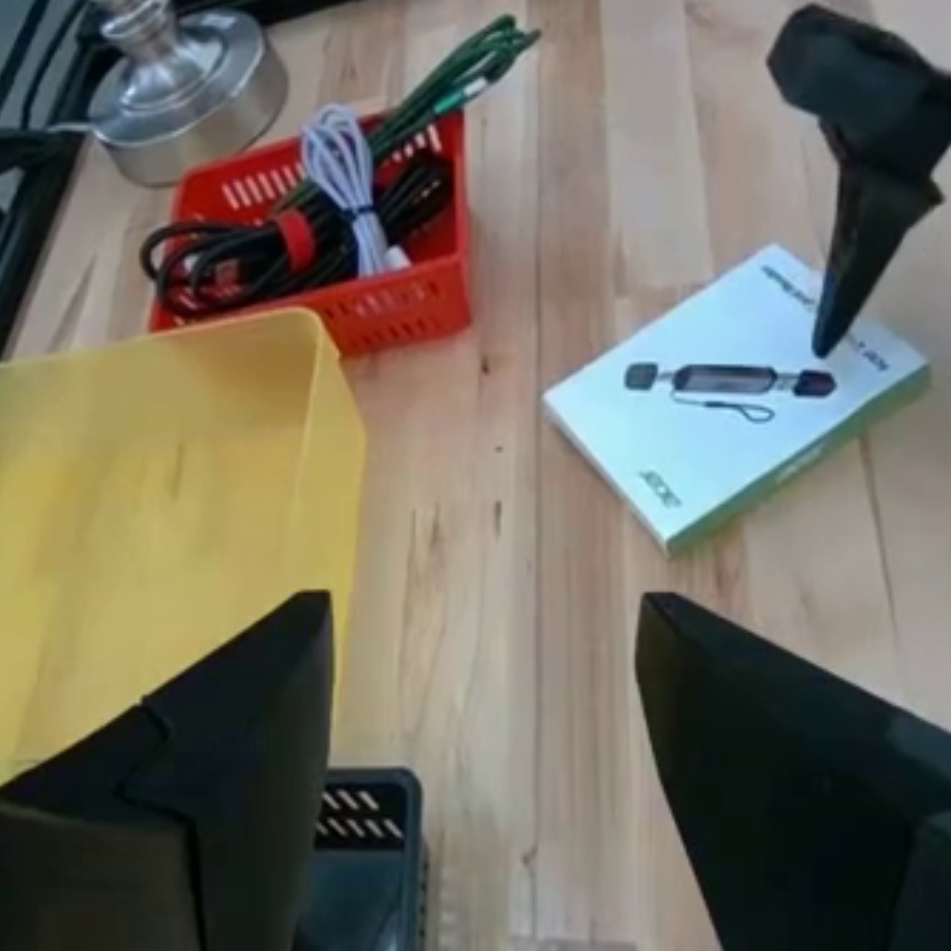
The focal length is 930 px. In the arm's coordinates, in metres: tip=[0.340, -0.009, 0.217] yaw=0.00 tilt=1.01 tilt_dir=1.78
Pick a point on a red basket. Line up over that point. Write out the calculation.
Red basket: pixel (397, 308)
Going straight down, the gripper lands at: (673, 947)
Offset right in the picture ≈ -0.075 m
Offset up in the picture ≈ 0.253 m
Picture right, in the arm's axes = (cos(yaw), sin(yaw)) = (cos(0.00), sin(0.00)) = (1.000, 0.000)
Picture up, in the arm's axes = (-sin(yaw), cos(yaw)) = (0.000, 1.000)
Move = offset right · picture right + offset up · picture up = -0.075 · (1.000, 0.000) + 0.253 · (0.000, 1.000) = (-0.075, 0.253) m
New position = tip + move = (0.340, -0.009) + (-0.075, 0.253) = (0.265, 0.244) m
Length of the move = √((-0.075)² + 0.253²) = 0.264 m
Lined up before moving (within 0.02 m)? 0.264 ≥ 0.02, so no
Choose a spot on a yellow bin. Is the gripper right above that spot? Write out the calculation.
Yellow bin: pixel (89, 505)
Going straight down, the gripper lands at: (673, 947)
Offset right in the picture ≈ -0.250 m
Offset up in the picture ≈ 0.210 m
Picture right, in the arm's axes = (cos(yaw), sin(yaw)) = (cos(0.00), sin(0.00)) = (1.000, 0.000)
Picture up, in the arm's axes = (-sin(yaw), cos(yaw)) = (0.000, 1.000)
Move = offset right · picture right + offset up · picture up = -0.250 · (1.000, 0.000) + 0.210 · (0.000, 1.000) = (-0.250, 0.210) m
New position = tip + move = (0.340, -0.009) + (-0.250, 0.210) = (0.090, 0.201) m
Length of the move = √((-0.250)² + 0.210²) = 0.326 m
Lined up (within 0.02 m)? 0.326 ≥ 0.02, so no
